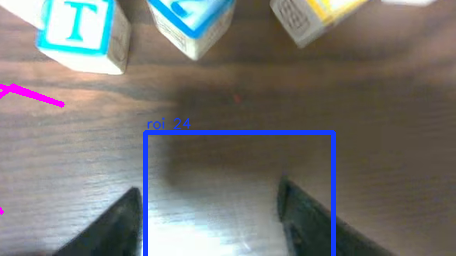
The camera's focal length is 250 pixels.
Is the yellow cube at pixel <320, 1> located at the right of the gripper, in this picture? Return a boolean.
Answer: true
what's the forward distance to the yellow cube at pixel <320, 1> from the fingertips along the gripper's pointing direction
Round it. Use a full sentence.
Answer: Only counting the approach direction, the yellow cube at pixel <320, 1> is forward of the fingertip plane by 6 cm.
